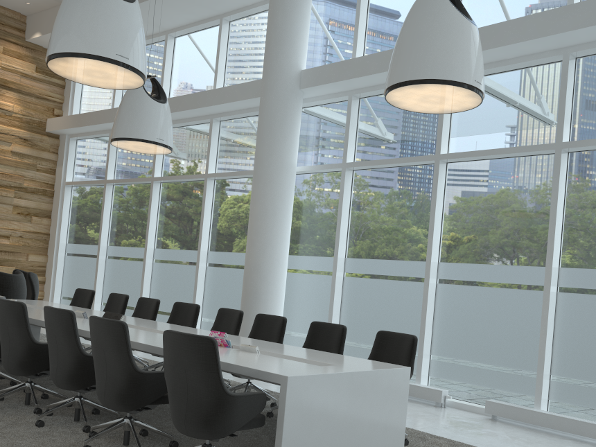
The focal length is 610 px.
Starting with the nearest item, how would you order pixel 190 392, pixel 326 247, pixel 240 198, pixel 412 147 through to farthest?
pixel 190 392, pixel 412 147, pixel 326 247, pixel 240 198

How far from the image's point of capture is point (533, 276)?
23.3ft

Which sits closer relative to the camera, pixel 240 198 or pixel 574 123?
pixel 574 123

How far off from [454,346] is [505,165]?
233cm

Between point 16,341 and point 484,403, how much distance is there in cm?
525

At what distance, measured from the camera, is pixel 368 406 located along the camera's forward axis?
455 centimetres

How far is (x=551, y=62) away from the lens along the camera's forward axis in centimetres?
735

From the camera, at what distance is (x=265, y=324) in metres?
6.83

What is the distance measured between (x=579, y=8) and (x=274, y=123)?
432cm

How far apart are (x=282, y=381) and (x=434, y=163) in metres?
4.95

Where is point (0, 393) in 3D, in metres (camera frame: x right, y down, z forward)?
(-2.75, 1.57, 5.61)

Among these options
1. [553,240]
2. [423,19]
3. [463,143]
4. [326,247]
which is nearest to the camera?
[423,19]

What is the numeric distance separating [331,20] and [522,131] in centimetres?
393

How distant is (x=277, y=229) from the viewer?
9.18 meters

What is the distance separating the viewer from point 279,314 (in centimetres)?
918

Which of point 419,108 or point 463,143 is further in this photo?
point 463,143

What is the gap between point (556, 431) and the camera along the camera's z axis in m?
6.49

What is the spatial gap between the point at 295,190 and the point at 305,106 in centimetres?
136

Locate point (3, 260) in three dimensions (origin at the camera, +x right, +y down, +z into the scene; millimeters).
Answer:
(-6450, 827, 13535)

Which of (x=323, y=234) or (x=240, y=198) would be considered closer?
(x=323, y=234)

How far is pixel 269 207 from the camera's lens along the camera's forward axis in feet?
30.1

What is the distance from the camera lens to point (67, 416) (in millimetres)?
5239

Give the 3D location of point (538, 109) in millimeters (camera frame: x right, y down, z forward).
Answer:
(2861, -1352, 7390)
